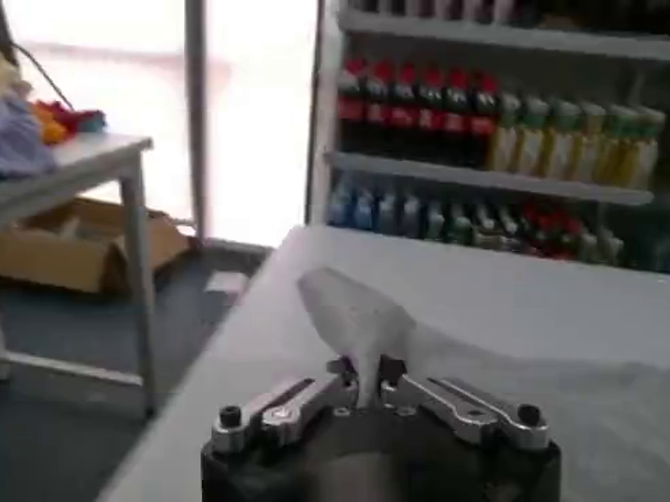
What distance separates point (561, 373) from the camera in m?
0.314

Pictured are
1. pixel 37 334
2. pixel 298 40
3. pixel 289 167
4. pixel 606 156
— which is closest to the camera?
pixel 606 156

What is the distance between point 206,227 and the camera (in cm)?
220.2

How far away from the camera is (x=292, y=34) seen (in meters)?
1.804

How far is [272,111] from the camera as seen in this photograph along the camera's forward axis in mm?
1936

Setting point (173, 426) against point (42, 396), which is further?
point (42, 396)

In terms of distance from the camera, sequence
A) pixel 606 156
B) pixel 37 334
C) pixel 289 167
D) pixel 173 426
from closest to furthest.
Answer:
1. pixel 173 426
2. pixel 606 156
3. pixel 37 334
4. pixel 289 167

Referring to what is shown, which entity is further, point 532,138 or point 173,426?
point 532,138

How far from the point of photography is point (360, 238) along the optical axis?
0.545m

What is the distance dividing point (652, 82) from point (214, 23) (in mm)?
1607

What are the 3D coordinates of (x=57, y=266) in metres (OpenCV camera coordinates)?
(-1.066, 0.061, 1.730)

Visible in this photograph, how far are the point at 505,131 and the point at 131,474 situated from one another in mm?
1211

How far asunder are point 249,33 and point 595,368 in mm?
1871

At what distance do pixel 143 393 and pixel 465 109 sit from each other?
1.176 metres

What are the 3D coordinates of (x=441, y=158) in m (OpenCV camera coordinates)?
(0.296, -0.256, 1.255)

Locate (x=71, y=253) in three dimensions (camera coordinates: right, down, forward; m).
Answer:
(-0.999, 0.008, 1.707)

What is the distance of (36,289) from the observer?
1.800m

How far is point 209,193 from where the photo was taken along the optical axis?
7.008 feet

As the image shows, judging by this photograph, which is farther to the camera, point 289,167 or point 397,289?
point 289,167

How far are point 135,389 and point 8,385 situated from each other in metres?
0.364

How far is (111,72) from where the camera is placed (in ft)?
6.564

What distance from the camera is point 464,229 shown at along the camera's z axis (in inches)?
51.35

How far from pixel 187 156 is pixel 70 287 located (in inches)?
29.77
